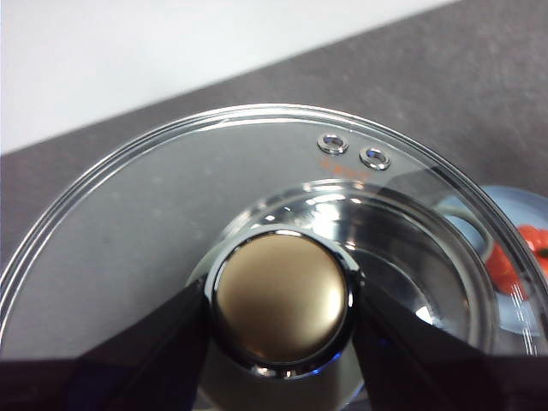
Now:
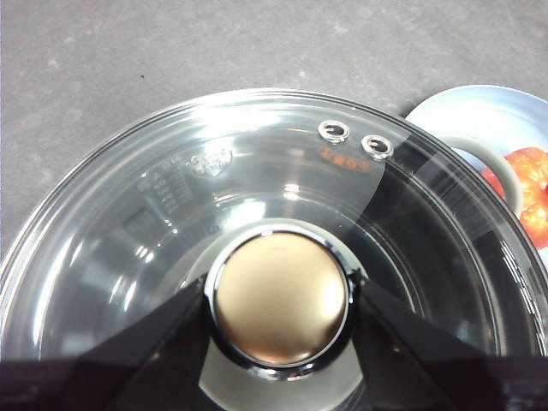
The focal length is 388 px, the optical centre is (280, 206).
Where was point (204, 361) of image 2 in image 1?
moved
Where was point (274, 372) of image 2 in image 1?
moved
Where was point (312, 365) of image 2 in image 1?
moved
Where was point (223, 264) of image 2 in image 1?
moved
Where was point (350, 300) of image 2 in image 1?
moved
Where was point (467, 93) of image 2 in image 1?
hidden
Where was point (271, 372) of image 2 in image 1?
moved
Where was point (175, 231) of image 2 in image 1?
hidden
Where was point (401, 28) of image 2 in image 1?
hidden
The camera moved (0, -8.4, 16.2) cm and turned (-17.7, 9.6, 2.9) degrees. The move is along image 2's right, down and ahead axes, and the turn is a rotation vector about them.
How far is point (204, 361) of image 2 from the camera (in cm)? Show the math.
Same point in image 1: it moved, so can't triangulate
Estimated depth ~ 12.0 cm
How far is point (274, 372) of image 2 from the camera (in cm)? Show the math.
Same point in image 1: it moved, so can't triangulate
Estimated depth ~ 10.4 cm
